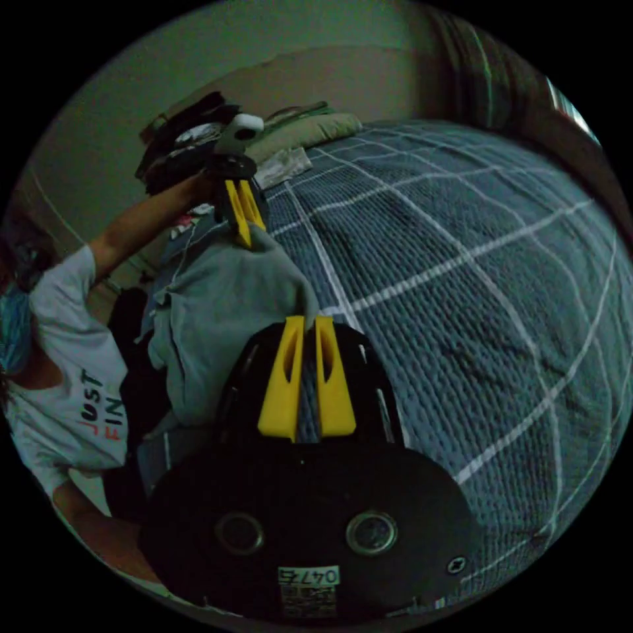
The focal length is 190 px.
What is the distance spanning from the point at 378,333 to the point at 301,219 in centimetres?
28.8

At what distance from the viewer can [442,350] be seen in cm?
17.0

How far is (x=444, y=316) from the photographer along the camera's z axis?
0.184 metres

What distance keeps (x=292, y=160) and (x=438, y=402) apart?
29.22 inches

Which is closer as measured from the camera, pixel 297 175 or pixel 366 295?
pixel 366 295

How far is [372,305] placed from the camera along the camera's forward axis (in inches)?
8.51

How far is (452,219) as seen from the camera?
0.773 feet

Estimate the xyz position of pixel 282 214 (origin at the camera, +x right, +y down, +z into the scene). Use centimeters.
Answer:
(-8.4, -24.7, 38.8)

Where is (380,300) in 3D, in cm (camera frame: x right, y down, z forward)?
(7.5, -2.4, 21.6)

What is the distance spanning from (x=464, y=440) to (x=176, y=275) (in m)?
0.680

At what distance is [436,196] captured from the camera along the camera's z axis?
0.271 m

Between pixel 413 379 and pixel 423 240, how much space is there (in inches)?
7.86

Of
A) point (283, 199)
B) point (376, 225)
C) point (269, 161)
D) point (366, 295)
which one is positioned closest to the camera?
point (366, 295)

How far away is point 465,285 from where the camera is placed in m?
0.190

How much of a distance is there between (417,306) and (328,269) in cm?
13.5

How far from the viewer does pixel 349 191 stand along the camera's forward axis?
351 millimetres

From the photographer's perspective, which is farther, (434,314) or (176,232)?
(176,232)

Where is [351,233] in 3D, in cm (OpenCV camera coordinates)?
(5.4, -14.4, 28.5)

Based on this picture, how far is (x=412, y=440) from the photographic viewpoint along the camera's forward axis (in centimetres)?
14.1

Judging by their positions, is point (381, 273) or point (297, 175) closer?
point (381, 273)

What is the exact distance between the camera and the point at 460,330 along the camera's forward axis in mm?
172

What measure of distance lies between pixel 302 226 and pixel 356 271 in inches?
6.61

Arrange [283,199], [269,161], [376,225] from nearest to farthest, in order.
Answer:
[376,225], [283,199], [269,161]
